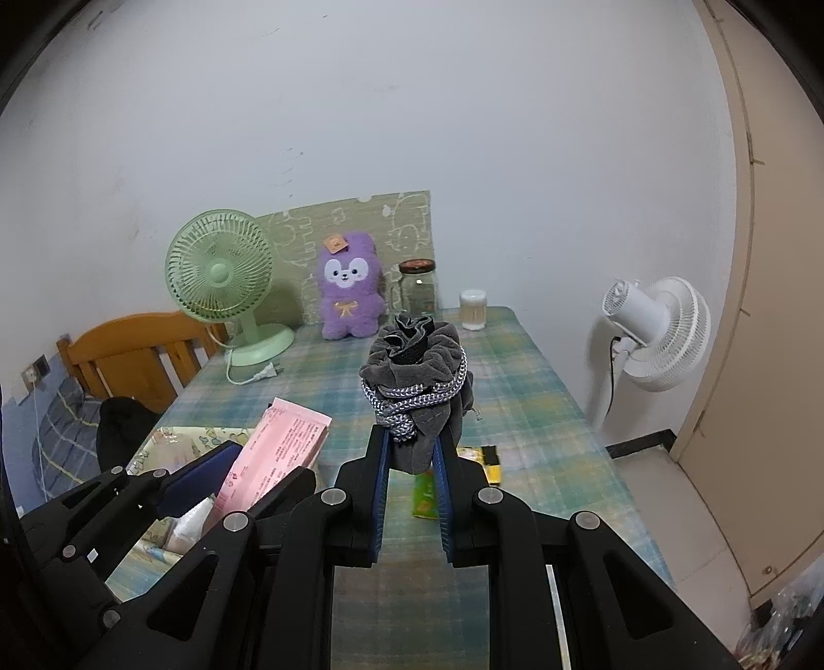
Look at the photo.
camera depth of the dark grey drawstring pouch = 4.3 in
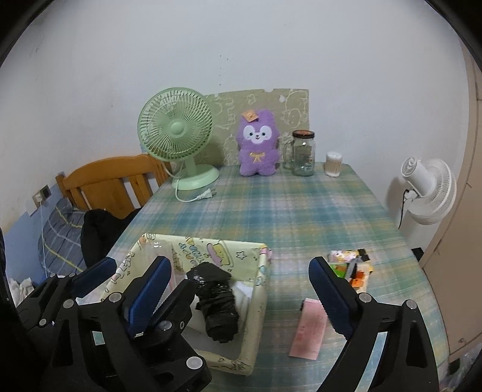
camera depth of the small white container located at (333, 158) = 20.9 in
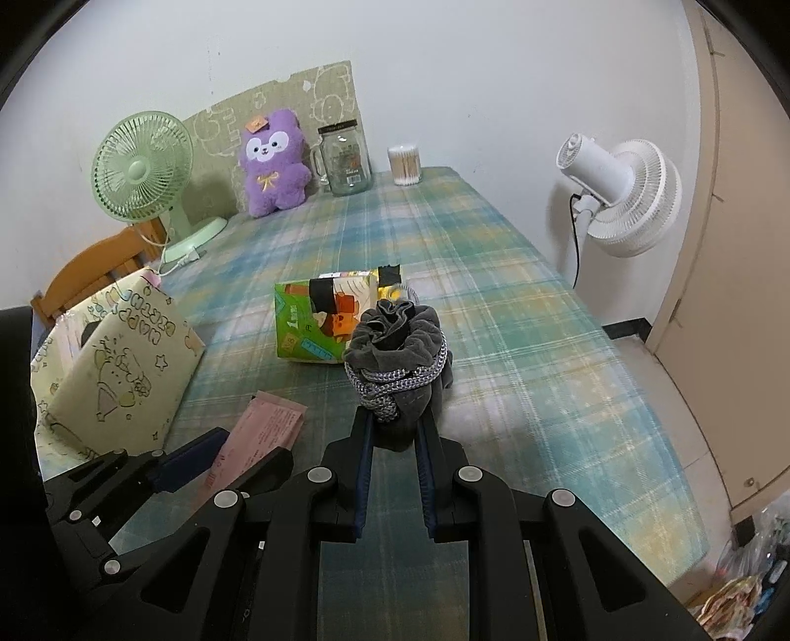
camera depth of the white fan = 15.4 in
